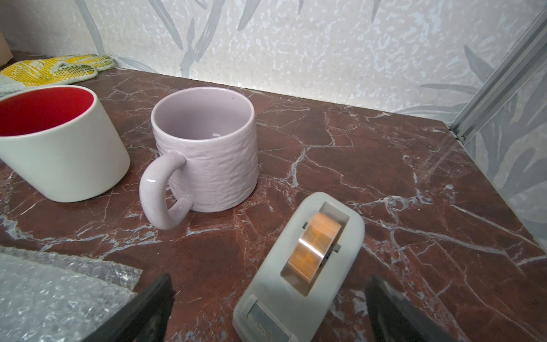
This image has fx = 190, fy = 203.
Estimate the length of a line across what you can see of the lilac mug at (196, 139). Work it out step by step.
Physical size ≈ 12.1 cm
Edge pixels: (195, 87), (199, 211)
Apparent size = √((199 − 195)² + (211 − 87)²) = 124 px
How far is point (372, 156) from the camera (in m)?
0.290
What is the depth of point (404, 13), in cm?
31.6
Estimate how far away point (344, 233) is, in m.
0.145
